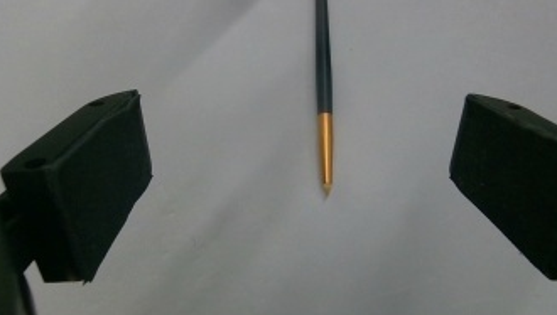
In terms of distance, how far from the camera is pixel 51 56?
0.610ft

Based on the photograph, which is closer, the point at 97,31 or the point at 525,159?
the point at 525,159

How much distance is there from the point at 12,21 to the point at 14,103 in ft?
0.157

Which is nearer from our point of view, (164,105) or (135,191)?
(135,191)

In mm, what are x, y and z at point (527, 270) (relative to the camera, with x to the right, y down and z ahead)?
(119, 54, 175)

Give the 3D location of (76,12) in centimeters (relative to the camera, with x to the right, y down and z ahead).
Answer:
(-10.8, -7.8, 19.3)

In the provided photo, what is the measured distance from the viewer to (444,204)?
0.180 metres

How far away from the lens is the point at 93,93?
7.18 inches

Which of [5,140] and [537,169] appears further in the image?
[5,140]

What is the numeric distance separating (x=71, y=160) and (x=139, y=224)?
107mm

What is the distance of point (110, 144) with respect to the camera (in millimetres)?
81

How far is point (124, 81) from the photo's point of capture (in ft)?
0.608

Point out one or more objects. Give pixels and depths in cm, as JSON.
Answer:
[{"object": "pencil", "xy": [323, 76], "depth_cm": 18.9}]

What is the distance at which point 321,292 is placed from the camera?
166 mm

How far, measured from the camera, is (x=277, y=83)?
0.191 meters

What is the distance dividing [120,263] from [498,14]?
244 millimetres

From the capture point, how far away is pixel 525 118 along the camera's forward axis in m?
0.079

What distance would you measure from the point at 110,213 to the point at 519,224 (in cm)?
9.0
